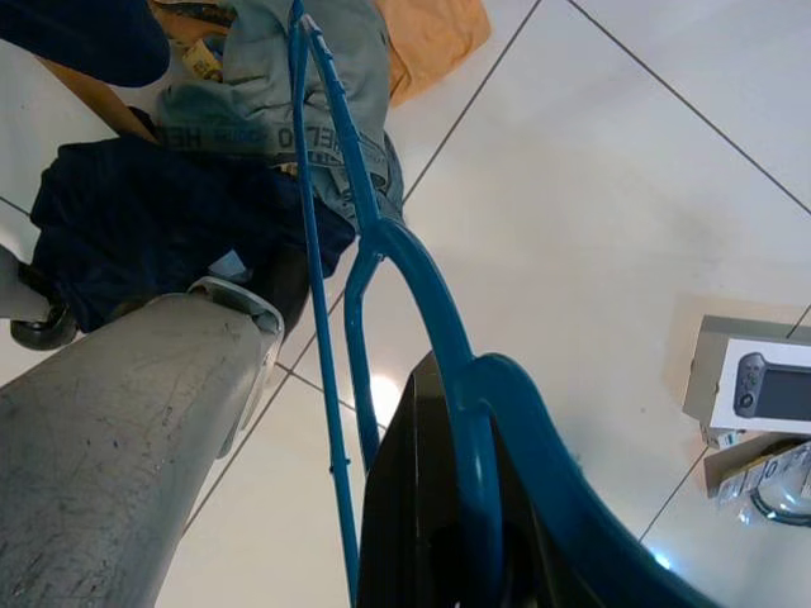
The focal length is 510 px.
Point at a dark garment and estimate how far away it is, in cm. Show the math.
Pixel: (136, 215)
Endpoints: (34, 254), (267, 166)
Span in the image = sqrt((267 - 34)**2 + (254 - 166)**2) = 249 px
Actual span ~ 25.9 cm
Distance from the camera = focal length * actual span / span in the image = 510 * 25.9 / 249 = 53.0 cm
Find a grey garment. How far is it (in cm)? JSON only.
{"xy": [241, 114], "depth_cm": 54.6}
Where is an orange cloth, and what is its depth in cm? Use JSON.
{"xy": [435, 34], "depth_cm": 55.1}
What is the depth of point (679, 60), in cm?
62.7
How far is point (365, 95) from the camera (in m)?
0.52
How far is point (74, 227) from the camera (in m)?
0.53
